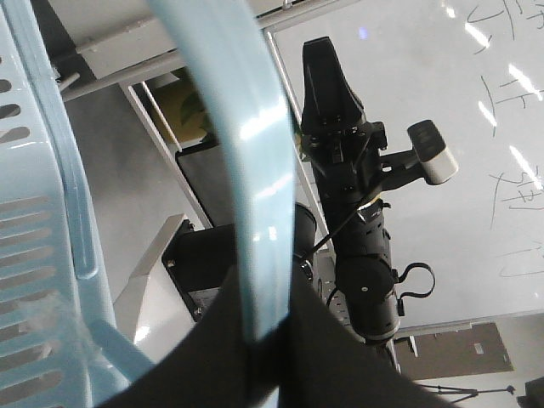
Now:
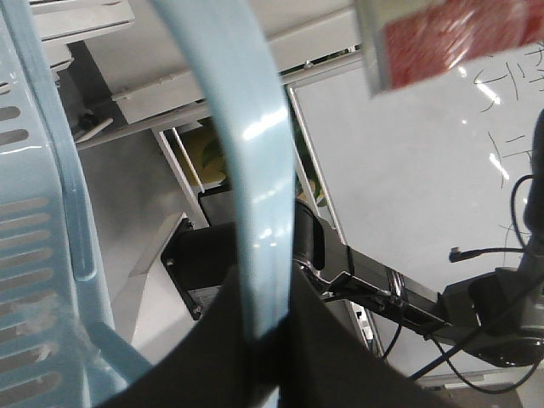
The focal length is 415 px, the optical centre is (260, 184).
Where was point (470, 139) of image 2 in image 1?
[462, 84]
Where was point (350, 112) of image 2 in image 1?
hidden
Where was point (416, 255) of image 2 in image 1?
[405, 208]
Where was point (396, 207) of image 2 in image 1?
hidden
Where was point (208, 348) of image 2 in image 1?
on the gripper
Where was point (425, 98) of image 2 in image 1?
[415, 39]
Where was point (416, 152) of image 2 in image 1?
[405, 100]
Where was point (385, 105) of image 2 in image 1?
[372, 49]
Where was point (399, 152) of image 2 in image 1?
[388, 101]
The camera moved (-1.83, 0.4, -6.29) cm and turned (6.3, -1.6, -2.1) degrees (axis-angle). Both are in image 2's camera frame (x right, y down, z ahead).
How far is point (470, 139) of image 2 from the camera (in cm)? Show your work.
Match in image 1: (462, 84)
Lens distortion: small
Without the rotation = (462, 84) rotated by (-6.3, 1.6, 2.1) degrees = (475, 138)
Parallax in x = 475 - 470 = 5 px, too small to triangulate
Depth ~ 105.0 cm
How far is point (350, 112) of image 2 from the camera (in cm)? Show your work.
Match in image 1: hidden, so can't triangulate
Depth ~ 107.9 cm
